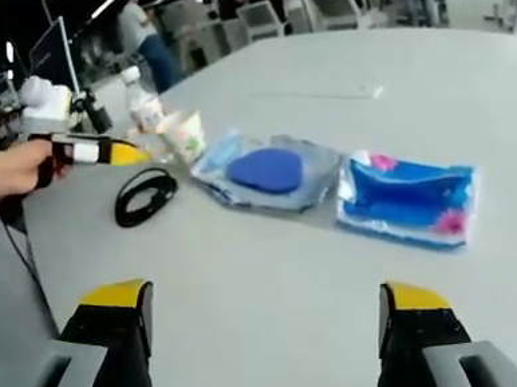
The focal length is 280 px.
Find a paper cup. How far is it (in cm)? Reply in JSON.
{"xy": [180, 129], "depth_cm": 39.2}
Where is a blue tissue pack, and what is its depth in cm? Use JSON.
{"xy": [411, 202], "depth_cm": 24.6}
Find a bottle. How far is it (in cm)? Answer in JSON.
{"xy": [143, 105], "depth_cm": 43.1}
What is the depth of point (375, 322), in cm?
17.5
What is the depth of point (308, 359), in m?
0.17
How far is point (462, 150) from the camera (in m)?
0.29
